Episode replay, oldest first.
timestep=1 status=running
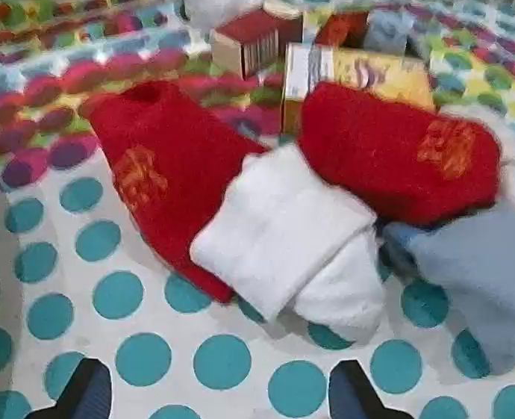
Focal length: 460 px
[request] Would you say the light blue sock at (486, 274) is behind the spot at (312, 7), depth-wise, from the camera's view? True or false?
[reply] False
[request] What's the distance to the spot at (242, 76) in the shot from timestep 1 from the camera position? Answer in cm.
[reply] Close to 28.8 cm.
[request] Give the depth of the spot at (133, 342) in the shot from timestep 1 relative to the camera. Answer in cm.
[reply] 18.8 cm from the camera.
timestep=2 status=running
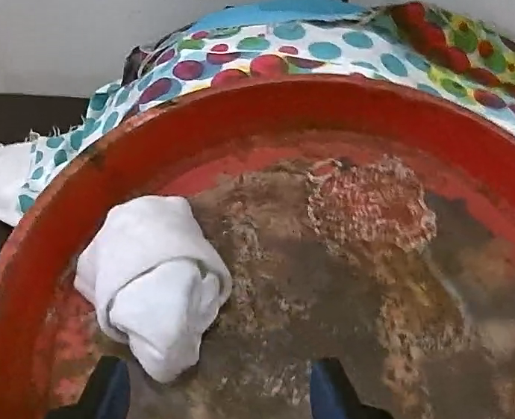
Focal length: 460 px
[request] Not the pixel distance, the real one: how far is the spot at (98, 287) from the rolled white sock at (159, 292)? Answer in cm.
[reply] I'd say 3.0 cm.
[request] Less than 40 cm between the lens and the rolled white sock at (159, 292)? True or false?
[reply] True
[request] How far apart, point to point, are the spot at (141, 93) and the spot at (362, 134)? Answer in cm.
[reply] Looks like 16.8 cm.
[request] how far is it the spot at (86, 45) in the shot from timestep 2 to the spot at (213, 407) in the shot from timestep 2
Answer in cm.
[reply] It's about 47.4 cm.
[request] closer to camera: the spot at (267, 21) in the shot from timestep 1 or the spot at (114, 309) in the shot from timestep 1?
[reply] That would be the spot at (114, 309) in the shot from timestep 1.
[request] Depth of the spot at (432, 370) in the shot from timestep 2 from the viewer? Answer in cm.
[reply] 19.4 cm or so.
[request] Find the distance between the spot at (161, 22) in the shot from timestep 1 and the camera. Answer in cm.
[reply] Roughly 33.0 cm.
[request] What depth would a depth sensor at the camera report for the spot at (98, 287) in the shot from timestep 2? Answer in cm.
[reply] 18.0 cm from the camera.
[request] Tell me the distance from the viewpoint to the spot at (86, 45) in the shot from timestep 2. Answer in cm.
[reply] Roughly 50.9 cm from the viewpoint.
